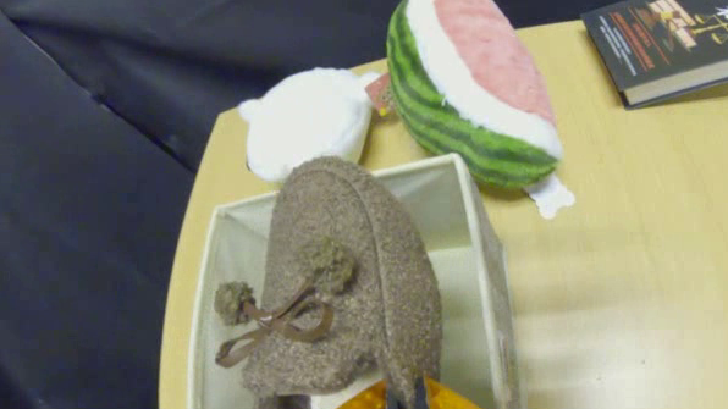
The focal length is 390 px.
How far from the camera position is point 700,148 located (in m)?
0.30

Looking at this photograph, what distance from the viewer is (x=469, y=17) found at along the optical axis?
0.34m

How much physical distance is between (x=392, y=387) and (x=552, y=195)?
0.984ft

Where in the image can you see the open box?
(489,252)

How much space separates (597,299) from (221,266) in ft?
1.02

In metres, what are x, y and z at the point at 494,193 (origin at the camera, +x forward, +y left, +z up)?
(0.384, -0.131, 0.013)

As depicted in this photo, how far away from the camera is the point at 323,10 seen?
0.59 m

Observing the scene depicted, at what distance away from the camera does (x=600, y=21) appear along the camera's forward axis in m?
0.39

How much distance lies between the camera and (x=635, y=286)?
0.899 ft

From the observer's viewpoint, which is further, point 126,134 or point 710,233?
point 126,134

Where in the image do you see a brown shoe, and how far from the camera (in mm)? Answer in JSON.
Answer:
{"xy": [351, 277], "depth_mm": 151}

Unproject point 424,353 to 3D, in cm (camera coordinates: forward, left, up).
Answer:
(13.7, -2.1, -6.4)

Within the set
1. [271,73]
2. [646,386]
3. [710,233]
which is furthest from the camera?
[271,73]

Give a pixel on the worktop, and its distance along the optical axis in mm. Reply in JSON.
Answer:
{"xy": [727, 277], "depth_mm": 230}

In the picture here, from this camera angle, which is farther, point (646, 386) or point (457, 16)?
point (457, 16)

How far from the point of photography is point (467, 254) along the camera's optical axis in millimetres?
353

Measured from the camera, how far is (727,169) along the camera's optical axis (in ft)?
0.90

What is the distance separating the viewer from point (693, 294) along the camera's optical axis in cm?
24.2

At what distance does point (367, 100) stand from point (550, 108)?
9.01 inches

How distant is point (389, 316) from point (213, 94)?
2.561 feet
